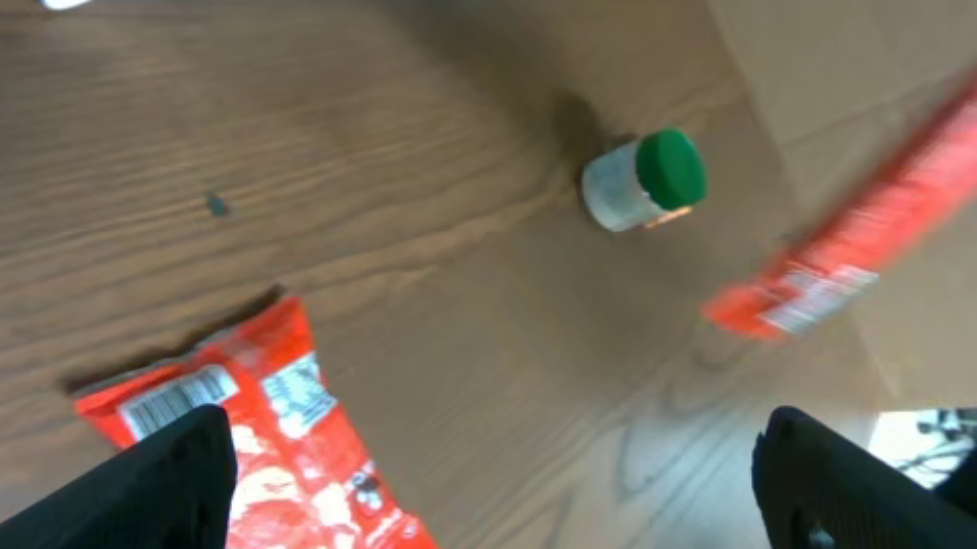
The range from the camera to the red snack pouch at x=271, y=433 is 30.2 cm.
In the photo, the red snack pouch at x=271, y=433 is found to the left of the gripper.
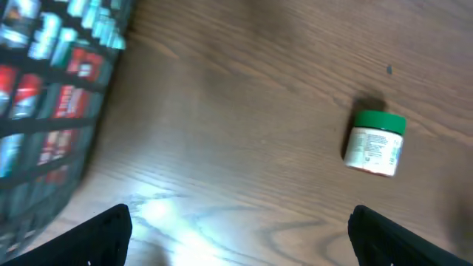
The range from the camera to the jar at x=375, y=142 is 32.1 cm.
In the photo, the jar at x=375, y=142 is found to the right of the gripper.
